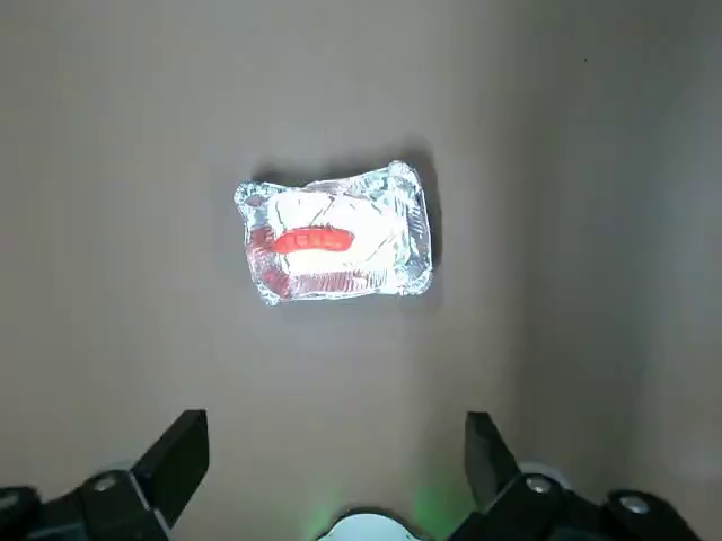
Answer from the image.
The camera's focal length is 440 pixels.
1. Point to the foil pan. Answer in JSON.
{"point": [412, 280]}
